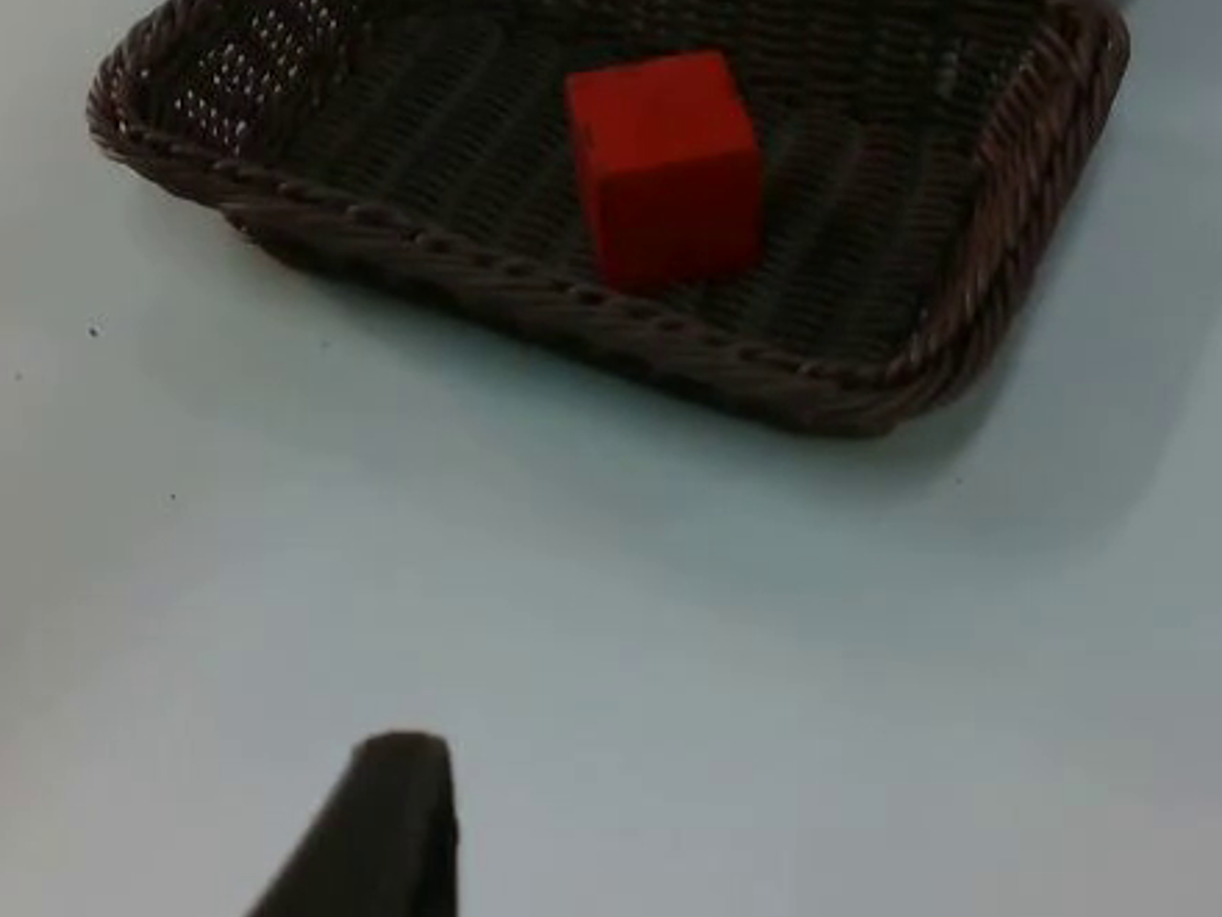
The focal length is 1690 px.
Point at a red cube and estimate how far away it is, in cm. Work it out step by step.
Pixel: (667, 170)
Edges: (648, 59), (690, 283)
Apparent size = sqrt((690 - 648)^2 + (283 - 59)^2) = 228 px
Actual size ≈ 7.0 cm
Depth = focal length * actual size / apparent size = 1690 * 7.0 / 228 = 51.9 cm
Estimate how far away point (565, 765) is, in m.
0.435
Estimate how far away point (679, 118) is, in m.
0.505
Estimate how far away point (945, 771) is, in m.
0.428
